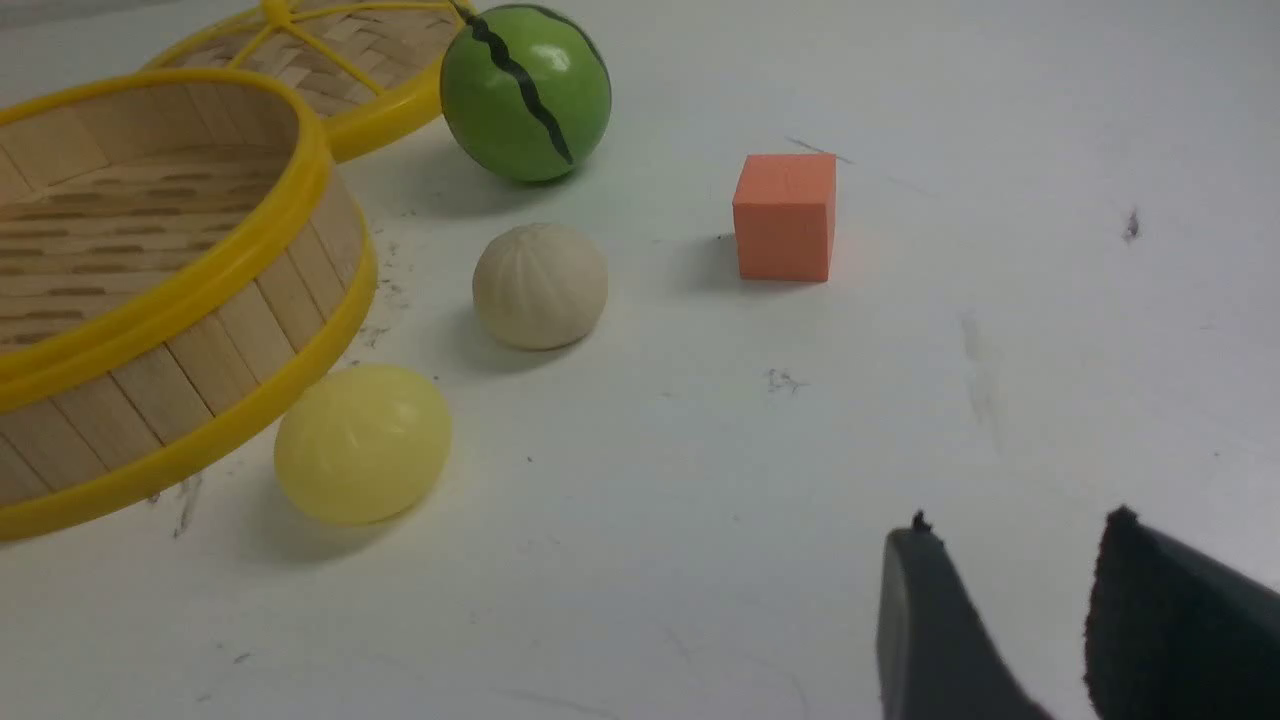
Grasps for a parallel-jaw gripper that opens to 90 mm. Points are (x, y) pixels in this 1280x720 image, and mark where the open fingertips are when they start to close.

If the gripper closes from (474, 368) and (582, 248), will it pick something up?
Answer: Yes

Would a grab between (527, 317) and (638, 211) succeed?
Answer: No

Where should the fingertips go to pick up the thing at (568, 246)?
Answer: [[462, 330], [635, 290]]

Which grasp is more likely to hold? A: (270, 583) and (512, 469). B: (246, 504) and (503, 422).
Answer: B

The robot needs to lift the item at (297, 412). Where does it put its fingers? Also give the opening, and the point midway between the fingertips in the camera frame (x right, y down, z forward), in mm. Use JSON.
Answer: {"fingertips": [[264, 527], [483, 408]], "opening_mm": 79, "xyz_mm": [-94, 30, 304]}

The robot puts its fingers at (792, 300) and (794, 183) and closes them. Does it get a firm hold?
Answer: Yes

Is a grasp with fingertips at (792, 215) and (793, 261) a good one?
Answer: No

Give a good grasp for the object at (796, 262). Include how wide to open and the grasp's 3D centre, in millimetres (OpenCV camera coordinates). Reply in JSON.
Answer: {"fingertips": [[718, 237], [864, 238]], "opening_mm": 58, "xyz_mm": [52, -55, 359]}

